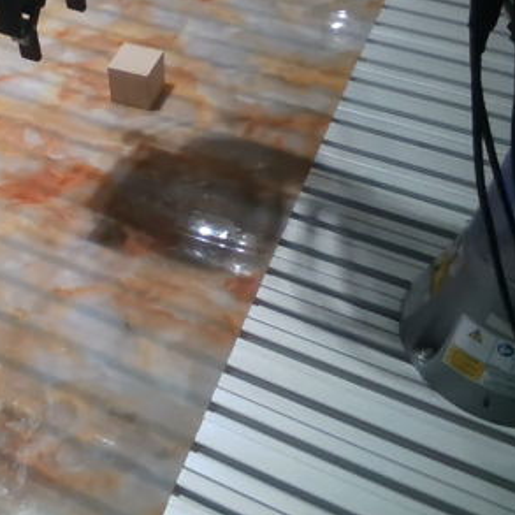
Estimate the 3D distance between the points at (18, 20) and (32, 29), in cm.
2.7
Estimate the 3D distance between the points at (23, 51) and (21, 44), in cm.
1.1
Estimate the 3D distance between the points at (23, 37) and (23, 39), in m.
0.002
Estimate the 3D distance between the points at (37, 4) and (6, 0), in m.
0.037
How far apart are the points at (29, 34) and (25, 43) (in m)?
0.009
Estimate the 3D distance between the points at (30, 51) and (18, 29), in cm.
4.4
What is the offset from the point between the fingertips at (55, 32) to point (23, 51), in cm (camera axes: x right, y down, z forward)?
-2.6, 2.7, -3.9
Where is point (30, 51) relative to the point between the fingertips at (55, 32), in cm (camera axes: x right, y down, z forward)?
-1.8, 2.8, -4.3
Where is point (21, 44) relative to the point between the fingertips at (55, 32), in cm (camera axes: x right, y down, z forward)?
-2.6, 2.2, -4.9
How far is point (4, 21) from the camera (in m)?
0.755
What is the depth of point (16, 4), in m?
0.733
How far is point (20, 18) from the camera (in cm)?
74.5
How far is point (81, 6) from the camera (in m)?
0.850
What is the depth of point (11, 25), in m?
0.751
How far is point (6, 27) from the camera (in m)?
0.753
